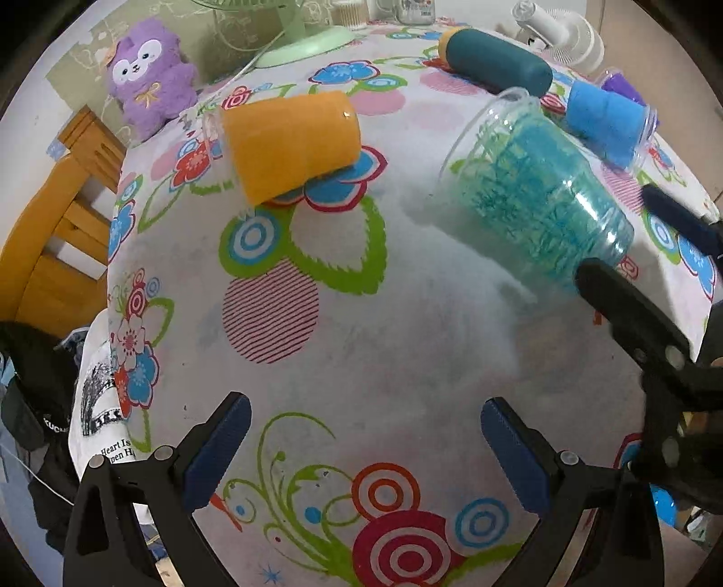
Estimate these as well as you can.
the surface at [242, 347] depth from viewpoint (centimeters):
13.7
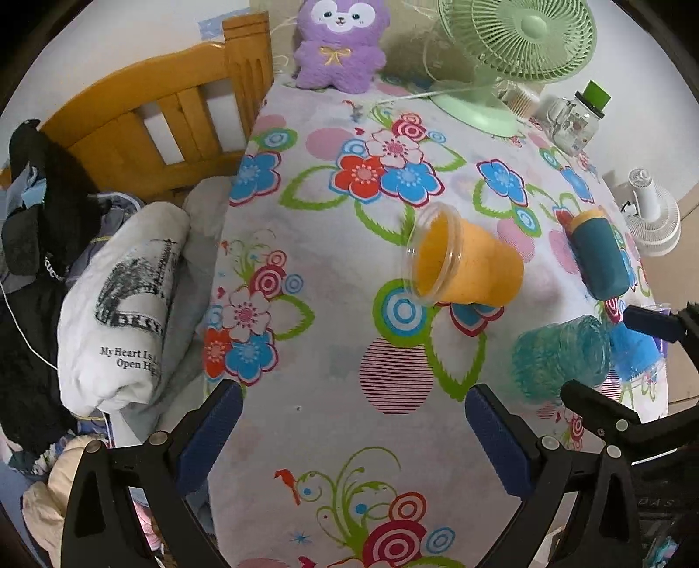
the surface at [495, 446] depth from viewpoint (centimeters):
7.8
